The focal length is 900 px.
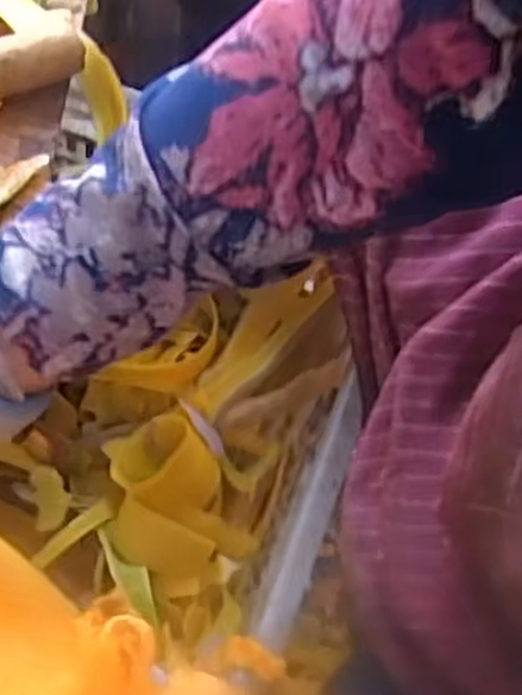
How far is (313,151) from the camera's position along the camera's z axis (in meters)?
0.29

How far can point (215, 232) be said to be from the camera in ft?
1.03

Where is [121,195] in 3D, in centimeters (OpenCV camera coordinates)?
(-4.8, -5.3, 30.6)

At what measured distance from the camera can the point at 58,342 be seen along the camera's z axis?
326 millimetres

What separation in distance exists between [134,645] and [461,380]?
0.19m

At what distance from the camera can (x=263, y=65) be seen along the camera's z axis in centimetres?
29.3

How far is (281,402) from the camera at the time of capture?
64.5 cm

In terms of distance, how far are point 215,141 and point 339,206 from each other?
1.86 inches

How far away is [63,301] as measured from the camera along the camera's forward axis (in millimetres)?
320

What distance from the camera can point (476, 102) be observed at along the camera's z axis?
0.28 m

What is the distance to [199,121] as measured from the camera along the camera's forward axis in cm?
30.1

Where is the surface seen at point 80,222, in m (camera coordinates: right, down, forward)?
(-0.065, -0.045, 0.316)

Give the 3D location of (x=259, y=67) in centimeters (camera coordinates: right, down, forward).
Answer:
(-0.1, -9.1, 29.4)

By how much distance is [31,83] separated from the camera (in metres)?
0.49
